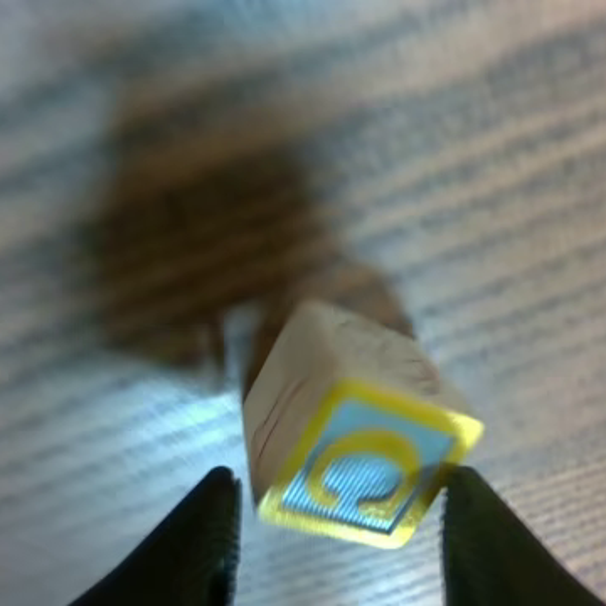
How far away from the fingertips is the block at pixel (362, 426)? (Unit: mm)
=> 18 millimetres
